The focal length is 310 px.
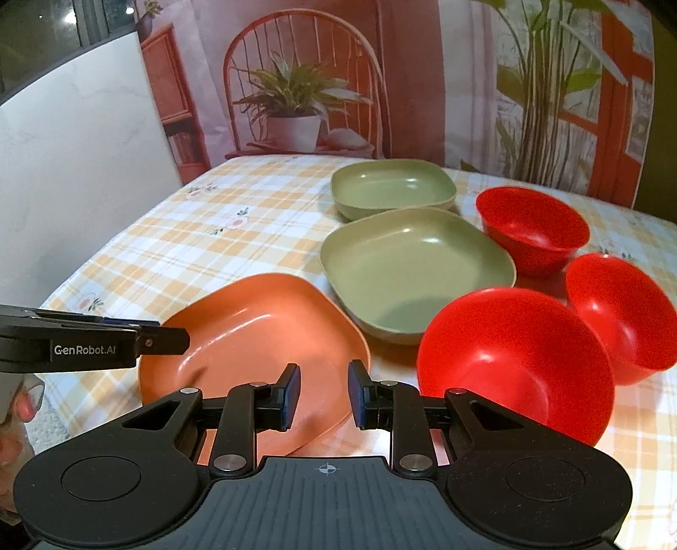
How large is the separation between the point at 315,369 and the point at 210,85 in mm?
817

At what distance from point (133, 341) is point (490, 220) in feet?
1.043

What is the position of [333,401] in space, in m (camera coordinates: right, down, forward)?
(0.005, 0.063, 0.183)

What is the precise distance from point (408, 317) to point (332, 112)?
533 millimetres

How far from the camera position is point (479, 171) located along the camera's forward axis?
52.4 centimetres

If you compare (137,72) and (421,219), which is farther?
(137,72)

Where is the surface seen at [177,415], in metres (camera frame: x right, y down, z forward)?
(-0.038, 0.031, 0.071)

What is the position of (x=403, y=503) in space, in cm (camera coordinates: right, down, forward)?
(1.4, 3.6, 4.5)

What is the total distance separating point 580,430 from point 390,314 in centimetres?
16.8

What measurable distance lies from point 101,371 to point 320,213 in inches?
12.27

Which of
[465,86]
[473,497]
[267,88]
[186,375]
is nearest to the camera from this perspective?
[473,497]

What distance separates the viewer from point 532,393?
0.169m

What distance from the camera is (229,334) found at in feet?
0.766

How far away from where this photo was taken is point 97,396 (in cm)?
22.6

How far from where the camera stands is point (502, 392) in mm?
175

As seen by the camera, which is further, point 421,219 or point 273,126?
point 273,126

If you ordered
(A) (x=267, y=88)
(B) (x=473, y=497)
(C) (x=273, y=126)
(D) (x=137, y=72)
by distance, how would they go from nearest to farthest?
(B) (x=473, y=497) < (A) (x=267, y=88) < (C) (x=273, y=126) < (D) (x=137, y=72)

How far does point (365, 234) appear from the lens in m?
0.303

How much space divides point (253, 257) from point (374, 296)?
148mm

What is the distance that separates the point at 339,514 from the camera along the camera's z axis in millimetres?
43

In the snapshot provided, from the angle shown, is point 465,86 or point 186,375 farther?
point 465,86

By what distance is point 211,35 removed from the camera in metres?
0.543

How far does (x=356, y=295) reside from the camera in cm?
26.7
